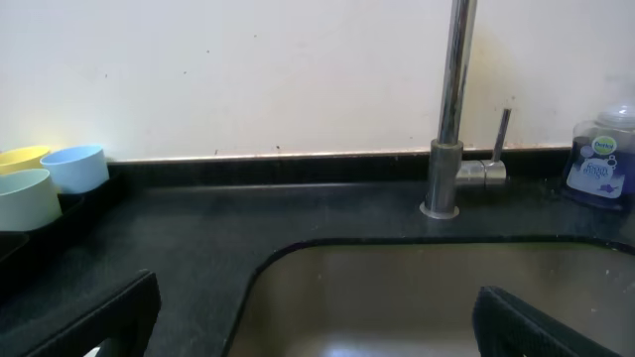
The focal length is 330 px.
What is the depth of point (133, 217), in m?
0.45
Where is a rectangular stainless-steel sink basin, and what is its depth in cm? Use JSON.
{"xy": [347, 300], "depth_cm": 38.9}
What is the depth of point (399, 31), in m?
0.42
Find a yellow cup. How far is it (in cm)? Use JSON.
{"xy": [21, 159], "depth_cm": 47.5}
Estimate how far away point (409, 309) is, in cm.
38.1
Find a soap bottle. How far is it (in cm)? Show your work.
Location: (598, 178)
Opposite edges: (598, 116), (598, 206)
Span in pixels = 206 - 116 = 90 px
Real span: about 11.5 cm
Distance = focal length * real span / span in pixels = 330 * 11.5 / 90 = 42.2 cm
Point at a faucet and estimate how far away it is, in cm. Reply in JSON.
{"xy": [450, 172], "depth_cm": 38.9}
